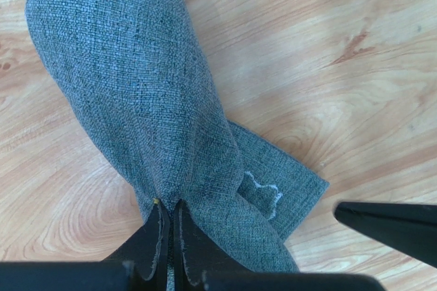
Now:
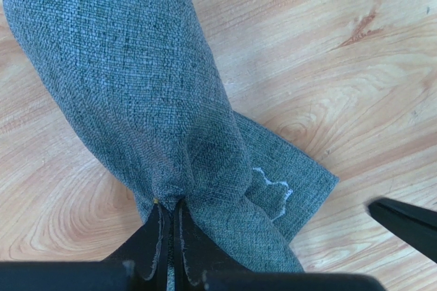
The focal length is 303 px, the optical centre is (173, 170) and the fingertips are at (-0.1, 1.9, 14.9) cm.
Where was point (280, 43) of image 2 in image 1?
[274, 62]
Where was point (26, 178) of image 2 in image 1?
[40, 184]
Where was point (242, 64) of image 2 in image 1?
[237, 82]
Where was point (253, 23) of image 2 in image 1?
[248, 44]
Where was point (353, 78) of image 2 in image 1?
[346, 94]
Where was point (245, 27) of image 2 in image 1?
[240, 48]
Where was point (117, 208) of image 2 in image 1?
[121, 213]
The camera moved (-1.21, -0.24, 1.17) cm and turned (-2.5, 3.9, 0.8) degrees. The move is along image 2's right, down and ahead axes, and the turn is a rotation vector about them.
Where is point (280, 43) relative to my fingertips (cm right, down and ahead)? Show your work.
In image 1: (274, 62)
Lens distortion: small
Corrected for the turn = (274, 62) rotated by (2.5, -3.9, -0.8) degrees = (251, 48)
Disparity in x = 251 - 280 = -29 px
Pixels from centre = 251 - 173 = 78 px
Depth = (focal length · move right - pixels from centre · move ahead) / disparity = (303 · (-1.21) - 78 · 1.17) / (-29) = (-366.63 - 91.26) / (-29) = -457.89 / (-29) = 15.8 cm
Right of the camera = (x - centre x) · depth / focal length = (280 - 173) · 15.8 / 303 = 5.6 cm
Down from the camera = (y - centre y) · depth / focal length = (43 - 170) · 15.8 / 303 = -6.6 cm
From the fingertips = (right, down, depth) - fingertips = (5.6, -6.6, 15.8) - (-0.1, 1.9, 14.9) = (5.7, -8.5, 0.9) cm
Between the fingers? no
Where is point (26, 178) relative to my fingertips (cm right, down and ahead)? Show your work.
In image 1: (40, 184)
Lens distortion: small
Corrected for the turn = (40, 184) rotated by (2.5, -3.9, -0.8) degrees = (15, 173)
Disparity in x = 15 - 26 = -11 px
Pixels from centre = 15 - 173 = -158 px
Depth = (focal length · move right - pixels from centre · move ahead) / disparity = (303 · (-1.21) - (-158) · 1.17) / (-11) = (-366.63 - (-184.86)) / (-11) = -181.77 / (-11) = 16.5 cm
Right of the camera = (x - centre x) · depth / focal length = (26 - 173) · 16.5 / 303 = -8.0 cm
Down from the camera = (y - centre y) · depth / focal length = (178 - 170) · 16.5 / 303 = 0.4 cm
From the fingertips = (right, down, depth) - fingertips = (-8.0, 0.4, 16.5) - (-0.1, 1.9, 14.9) = (-7.9, -1.5, 1.6) cm
Between the fingers? no
